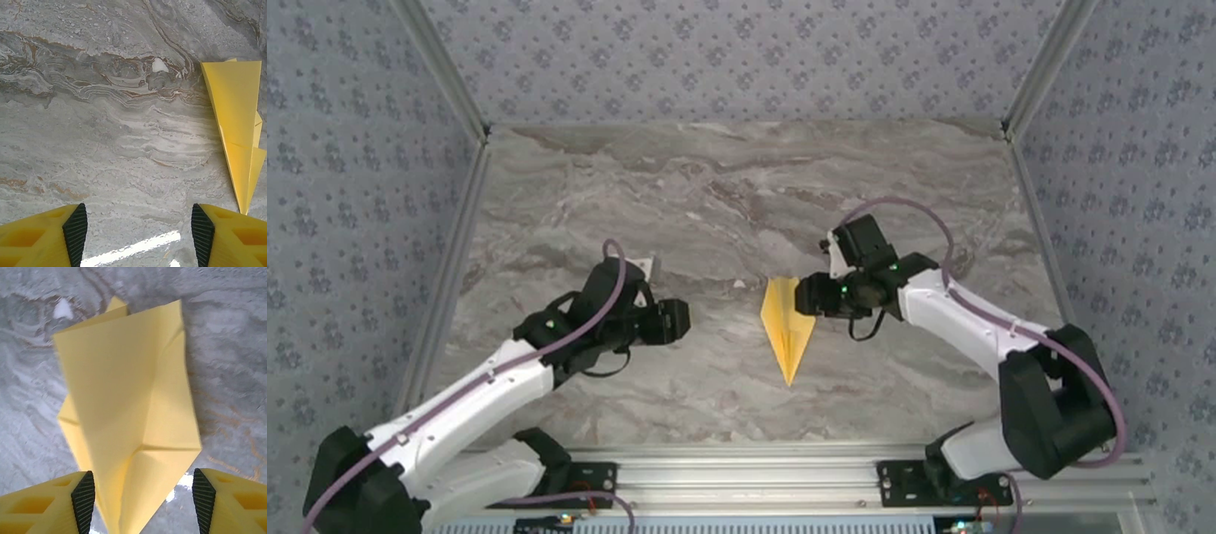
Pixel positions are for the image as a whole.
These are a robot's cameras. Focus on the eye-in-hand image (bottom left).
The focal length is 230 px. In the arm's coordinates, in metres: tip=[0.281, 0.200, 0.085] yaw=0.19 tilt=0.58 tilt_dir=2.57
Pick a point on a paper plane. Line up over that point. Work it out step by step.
Paper plane: at (129, 405)
Where the gripper would land: (184, 443)
Error right in the image: about -0.033 m
Error up in the image: about 0.025 m
Image right, in the arm's axes = (cos(yaw), sin(yaw)) = (cos(0.19), sin(0.19)) = (0.982, 0.189)
Image up, in the arm's axes = (-sin(yaw), cos(yaw)) = (-0.189, 0.982)
Move = error right * image right + error up * image up = -0.033 * (0.982, 0.189) + 0.025 * (-0.189, 0.982) = (-0.037, 0.018) m
New position = tip + move = (0.281, 0.200) + (-0.037, 0.018) = (0.244, 0.218) m
Distance to move = sqrt((-0.037)^2 + 0.018^2) = 0.041 m
Lined up already (within 0.02 m)? 0.041 >= 0.02, so no
